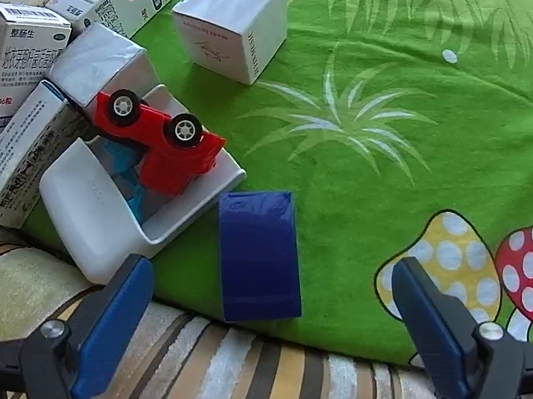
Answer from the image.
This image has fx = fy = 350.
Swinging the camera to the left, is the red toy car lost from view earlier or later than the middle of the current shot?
Later
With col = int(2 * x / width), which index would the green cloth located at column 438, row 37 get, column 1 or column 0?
Column 1
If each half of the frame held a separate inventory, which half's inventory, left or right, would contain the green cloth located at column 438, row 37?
Right
